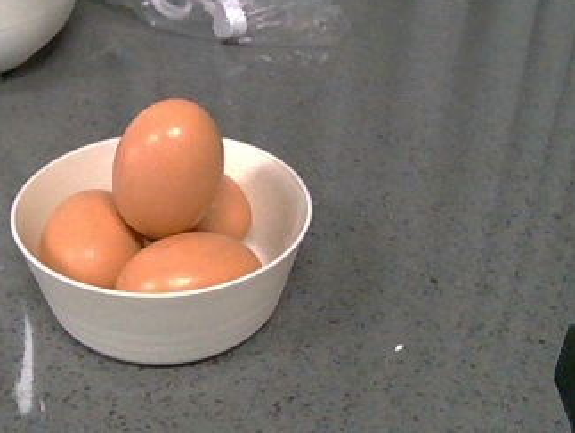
Operator: Measured from the camera, is the spot at 246,355 farther than the round white bowl at 162,310? (yes/no)
Robot: yes
Operator: Please tell me the depth of the spot at 410,36 as seen from the camera. Roughly is fine.
Robot: 60 cm
Operator: I want the one farther from the camera, the spot at 146,41 or the spot at 461,289.
Robot: the spot at 146,41
Operator: What's the camera's distance to the spot at 13,22? Roughly is fine.
Robot: 44 cm
Operator: please estimate depth for the spot at 29,378
Roughly is fine.
Robot: 25 cm
Operator: How far from the camera would you say the spot at 374,319 is? Roughly is fine.
Robot: 30 cm
Operator: Based on this photo, what's the distance between the spot at 410,36 and the round white bowl at 162,310? Roughly is fine.
Robot: 43 cm
